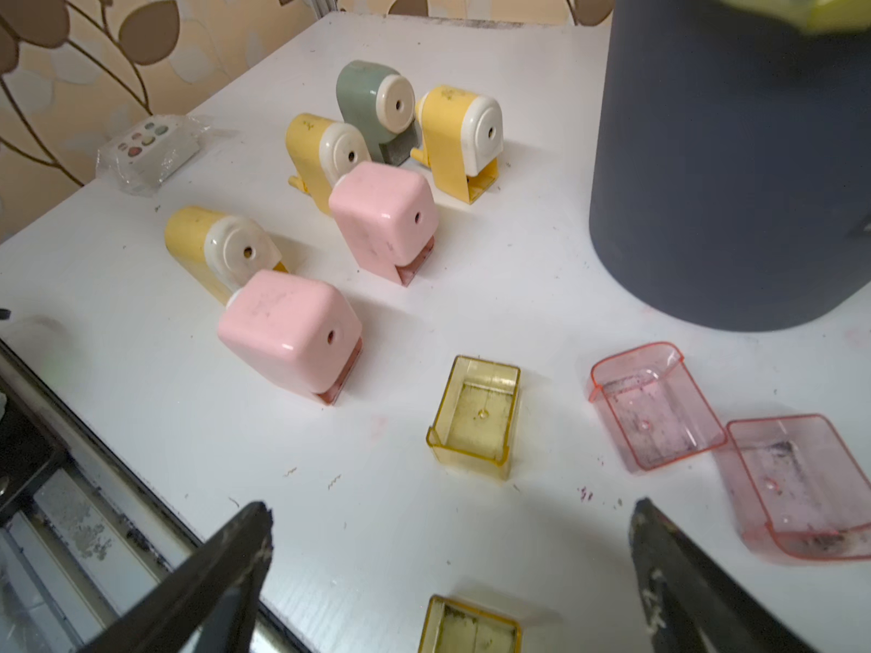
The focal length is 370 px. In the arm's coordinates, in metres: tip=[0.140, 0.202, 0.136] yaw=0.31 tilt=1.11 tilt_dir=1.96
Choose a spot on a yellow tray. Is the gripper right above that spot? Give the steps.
Yellow tray: at (468, 627)
Going straight down, the gripper lands at: (491, 572)
Offset right in the image ≈ -0.012 m
Offset up in the image ≈ -0.022 m
Image right, in the arm's axes = (cos(yaw), sin(yaw)) = (cos(0.31), sin(0.31)) = (0.952, 0.305)
Image up, in the arm's axes = (-sin(yaw), cos(yaw)) = (-0.305, 0.952)
Move = offset right × image right + offset up × image up = -0.012 × (0.952, 0.305) + (-0.022) × (-0.305, 0.952) = (-0.005, -0.025) m
Goal = tip + move = (0.140, 0.202) + (-0.005, -0.025) = (0.135, 0.177) m
Distance to move = √((-0.005)² + (-0.025)²) = 0.025 m
Lined up (within 0.02 m)? 0.025 ≥ 0.02, so no
